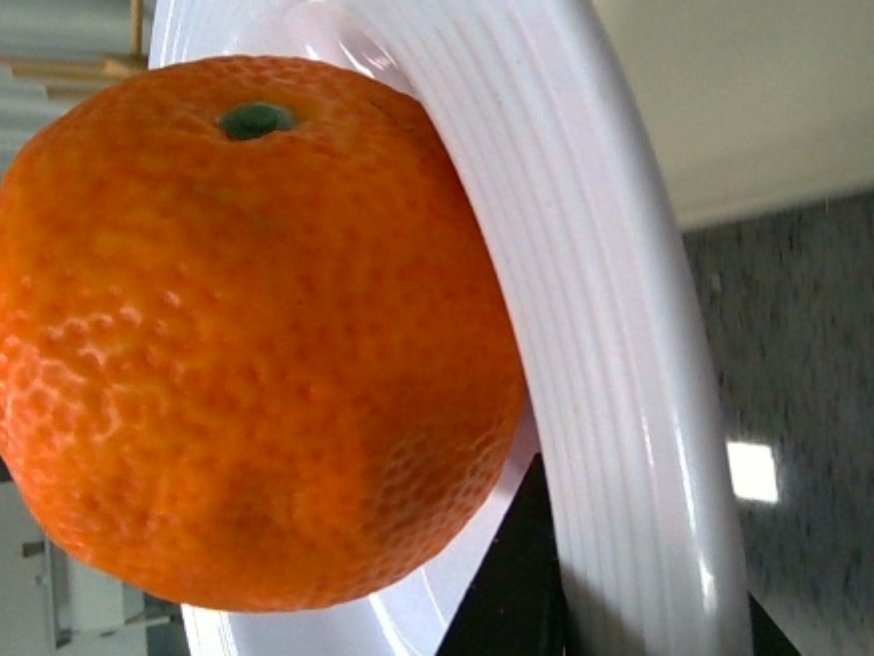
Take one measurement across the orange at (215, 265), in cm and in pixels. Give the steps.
True size ~ 7.1 cm
Opposite edges: (157, 69), (316, 608)
Apparent size = sqrt((316 - 157)**2 + (608 - 69)**2) = 562 px
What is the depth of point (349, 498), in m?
0.089
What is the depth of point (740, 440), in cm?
23.9
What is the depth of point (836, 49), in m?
0.200
